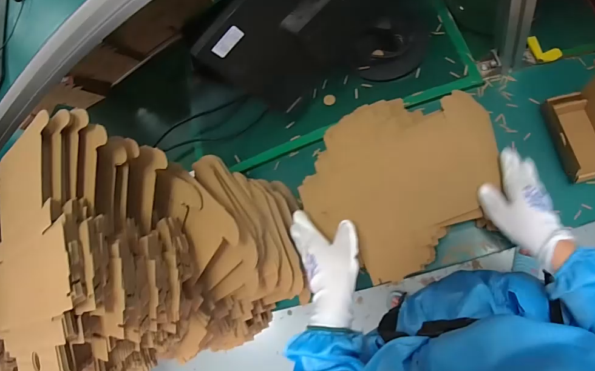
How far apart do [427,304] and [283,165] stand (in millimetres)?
414

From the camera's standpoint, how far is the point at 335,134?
1.895ft

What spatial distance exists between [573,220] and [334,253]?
1.343ft

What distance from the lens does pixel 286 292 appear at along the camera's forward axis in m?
0.525

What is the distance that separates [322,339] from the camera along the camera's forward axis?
389 millimetres

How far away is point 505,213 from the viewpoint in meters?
0.407

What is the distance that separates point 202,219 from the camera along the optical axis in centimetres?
47.6

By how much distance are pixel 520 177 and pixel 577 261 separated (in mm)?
150

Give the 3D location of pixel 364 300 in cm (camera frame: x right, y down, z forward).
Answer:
(25.5, 44.5, 138.4)

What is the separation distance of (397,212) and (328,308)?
17.8 centimetres

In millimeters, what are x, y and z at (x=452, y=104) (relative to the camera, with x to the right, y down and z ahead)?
(223, -125, 511)

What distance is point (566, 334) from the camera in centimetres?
25.6

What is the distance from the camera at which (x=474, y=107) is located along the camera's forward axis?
0.515 m

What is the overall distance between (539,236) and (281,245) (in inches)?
13.67

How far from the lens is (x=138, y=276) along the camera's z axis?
349 millimetres

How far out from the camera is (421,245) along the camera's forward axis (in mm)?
499

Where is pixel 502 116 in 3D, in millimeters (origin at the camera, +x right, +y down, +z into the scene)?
(350, -132, 577)
